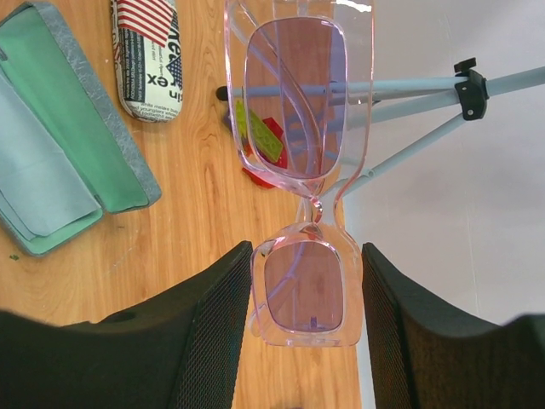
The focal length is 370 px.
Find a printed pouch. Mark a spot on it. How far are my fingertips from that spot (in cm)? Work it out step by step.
Where the fingertips would meet: pixel (306, 250), depth ~ 14.9 cm
Printed pouch: pixel (146, 60), depth ~ 36.3 cm
Forward = object depth - fingertip depth = 36.3 - 14.9 = 21.4 cm
Right of the fingertips ~ -16.8 cm
Down from the fingertips ~ -16.2 cm
Distance = sqrt(forward**2 + right**2 + down**2) = sqrt(21.4**2 + (-16.8)**2 + (-16.2)**2) = 31.7 cm
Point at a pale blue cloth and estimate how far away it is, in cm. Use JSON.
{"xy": [14, 153], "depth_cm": 28.4}
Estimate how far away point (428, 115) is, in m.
0.69
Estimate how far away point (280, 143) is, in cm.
12.0
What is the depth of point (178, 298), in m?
0.09
